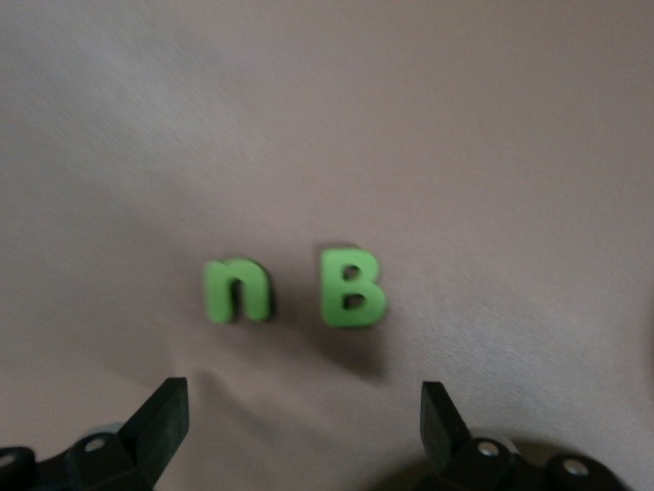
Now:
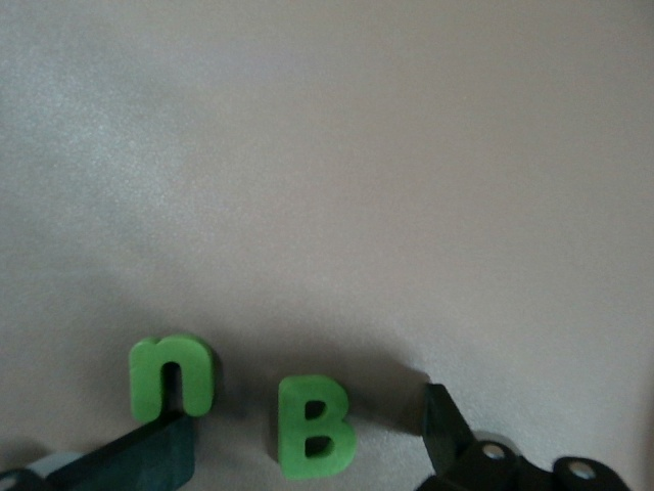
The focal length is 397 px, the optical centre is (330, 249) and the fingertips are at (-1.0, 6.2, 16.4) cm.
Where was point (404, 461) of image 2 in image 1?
[428, 323]
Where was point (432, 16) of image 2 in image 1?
out of view
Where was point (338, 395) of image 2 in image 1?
[370, 262]
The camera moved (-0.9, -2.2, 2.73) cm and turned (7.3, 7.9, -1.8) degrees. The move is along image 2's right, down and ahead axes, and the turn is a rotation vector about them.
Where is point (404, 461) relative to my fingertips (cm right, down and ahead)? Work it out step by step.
Match in image 1: (428, 323)
Lens distortion: small
Without the rotation = (428, 323) rotated by (-7.3, -7.9, 1.8) degrees = (370, 377)
Disparity in y = 377 − 461 = -84 px
Pixels from centre = 377 − 249 = 128 px
Depth = (focal length × move down − pixels from centre × move ahead) ÷ disparity = (397 × (-2.2) − 128 × 2.73) ÷ (-84) = (-873.4 − 349.44) ÷ (-84) = -1222.84 ÷ (-84) = 14.6 cm
Right of the camera = (x − centre x) × depth ÷ focal length = (404 − 330) × 14.6 ÷ 397 = 2.7 cm
Down from the camera = (y − centre y) × depth ÷ focal length = (461 − 249) × 14.6 ÷ 397 = 7.8 cm
Offset = (right, down, depth) − fingertips = (2.7, 7.8, 14.6) − (-1.0, 6.2, 16.4) = (3.7, 1.6, -1.8) cm
If I closed now, would that point be between the fingertips? maybe
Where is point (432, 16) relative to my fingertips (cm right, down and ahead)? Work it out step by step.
Match in image 1: out of view, so can't triangulate
Depth by eye ≈ 15.5 cm
Right of the camera = (x − centre x) × depth ÷ focal length = (432 − 330) × 15.5 ÷ 397 = 4.0 cm
Down from the camera = (y − centre y) × depth ÷ focal length = (16 − 249) × 15.5 ÷ 397 = -9.1 cm
Offset = (right, down, depth) − fingertips = (4.0, -9.1, 15.5) − (-1.0, 6.2, 16.4) = (5.0, -15.3, -0.9) cm
If I closed now, would that point be between the fingertips? no
